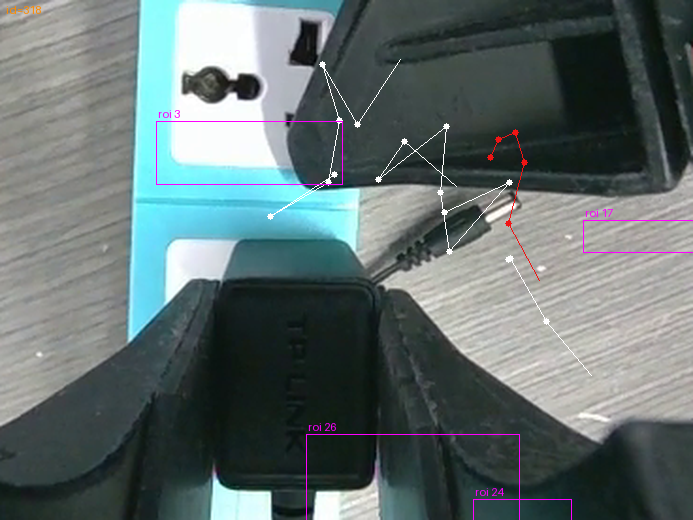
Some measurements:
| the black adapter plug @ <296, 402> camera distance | 130 millimeters |
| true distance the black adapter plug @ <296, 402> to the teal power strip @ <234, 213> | 56 millimeters |
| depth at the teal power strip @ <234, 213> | 173 millimeters |
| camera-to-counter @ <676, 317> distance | 246 millimeters |
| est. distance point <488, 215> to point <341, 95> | 84 millimeters |
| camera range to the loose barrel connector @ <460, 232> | 219 millimeters |
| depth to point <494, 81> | 132 millimeters |
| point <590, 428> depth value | 249 millimeters |
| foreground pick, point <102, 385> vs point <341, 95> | Point <102, 385> |
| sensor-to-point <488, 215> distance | 223 millimeters |
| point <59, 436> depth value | 79 millimeters |
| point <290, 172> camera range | 173 millimeters |
